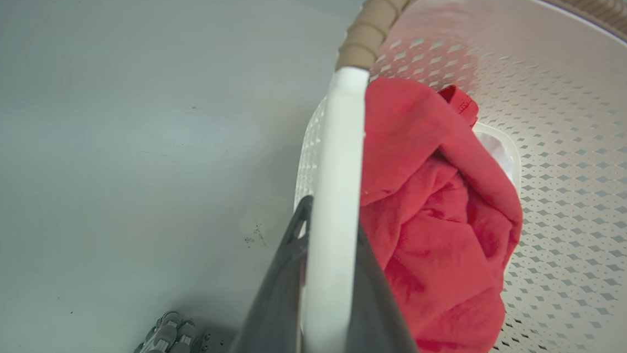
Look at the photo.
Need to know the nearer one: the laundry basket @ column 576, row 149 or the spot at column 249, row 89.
The laundry basket @ column 576, row 149
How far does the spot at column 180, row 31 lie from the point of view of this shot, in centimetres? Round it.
35 cm
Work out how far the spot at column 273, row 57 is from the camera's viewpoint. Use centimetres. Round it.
39 cm
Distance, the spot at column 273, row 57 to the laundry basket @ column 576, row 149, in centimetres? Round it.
36 cm
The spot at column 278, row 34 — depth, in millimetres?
384 mm
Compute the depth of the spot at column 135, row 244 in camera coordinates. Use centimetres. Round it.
34 cm
